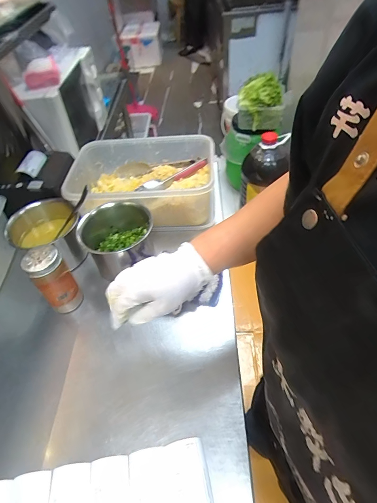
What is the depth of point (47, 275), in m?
0.50
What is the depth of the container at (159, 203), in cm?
69.1
